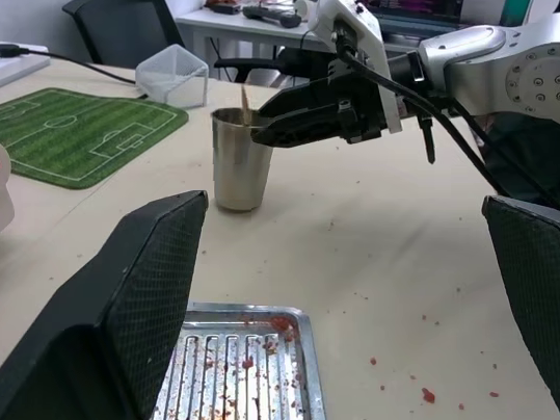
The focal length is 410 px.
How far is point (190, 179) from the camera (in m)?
0.43
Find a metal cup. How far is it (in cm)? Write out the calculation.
Location: (242, 160)
Edges: (241, 111), (244, 211)
Size in pixels = √((244 − 241)² + (211 − 111)²) = 100 px
True size ≈ 9.1 cm
Distance from the camera = focal length × true size ÷ size in pixels = 410 × 9.1 ÷ 100 = 37.3 cm
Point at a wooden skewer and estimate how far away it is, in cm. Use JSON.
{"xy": [247, 121], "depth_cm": 35.0}
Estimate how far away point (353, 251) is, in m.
0.35
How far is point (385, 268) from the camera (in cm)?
33.1
